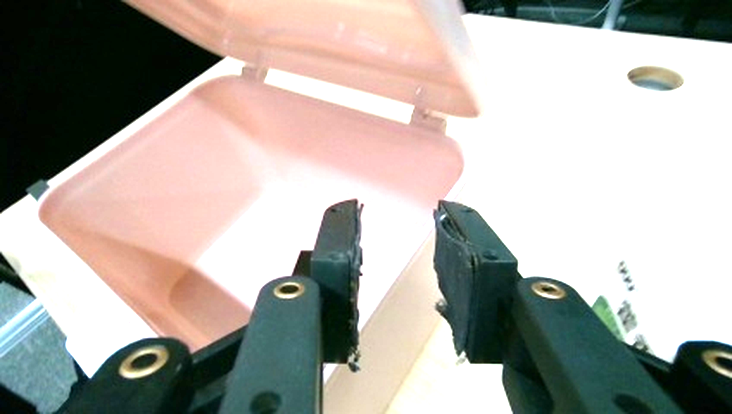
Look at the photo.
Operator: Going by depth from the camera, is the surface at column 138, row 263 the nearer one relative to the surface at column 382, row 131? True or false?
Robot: False
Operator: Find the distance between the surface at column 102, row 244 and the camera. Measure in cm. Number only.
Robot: 26.0
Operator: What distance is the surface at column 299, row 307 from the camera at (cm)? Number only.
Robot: 6.4
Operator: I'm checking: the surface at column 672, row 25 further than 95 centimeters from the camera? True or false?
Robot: True
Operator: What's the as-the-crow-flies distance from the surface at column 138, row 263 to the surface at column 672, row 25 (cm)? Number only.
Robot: 199.5
